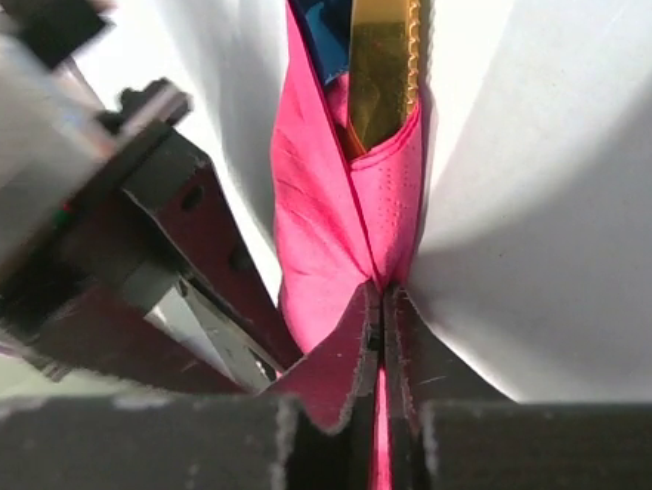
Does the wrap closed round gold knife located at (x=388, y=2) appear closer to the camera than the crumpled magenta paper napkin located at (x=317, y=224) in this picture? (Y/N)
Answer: Y
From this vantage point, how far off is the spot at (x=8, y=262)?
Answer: around 14.1 cm
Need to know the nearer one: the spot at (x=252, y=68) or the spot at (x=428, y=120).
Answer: the spot at (x=428, y=120)
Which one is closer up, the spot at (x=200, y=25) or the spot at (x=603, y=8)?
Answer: the spot at (x=603, y=8)
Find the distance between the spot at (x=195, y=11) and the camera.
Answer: around 18.1 cm
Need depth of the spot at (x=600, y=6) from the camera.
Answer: around 6.4 cm
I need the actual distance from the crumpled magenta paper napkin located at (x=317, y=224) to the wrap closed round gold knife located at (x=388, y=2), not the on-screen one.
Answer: around 6.7 cm
